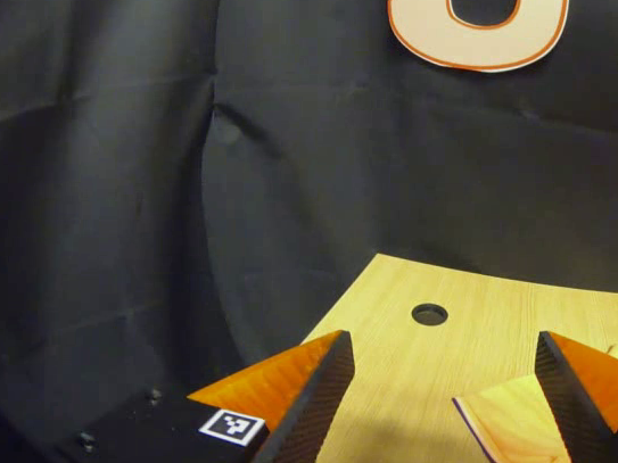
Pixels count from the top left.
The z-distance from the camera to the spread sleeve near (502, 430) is 31 centimetres.
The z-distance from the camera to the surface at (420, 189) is 59 centimetres.
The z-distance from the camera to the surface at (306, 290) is 73 centimetres.
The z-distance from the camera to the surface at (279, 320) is 77 centimetres.
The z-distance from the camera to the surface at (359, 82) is 54 centimetres.
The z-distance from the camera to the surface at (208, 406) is 10 centimetres.
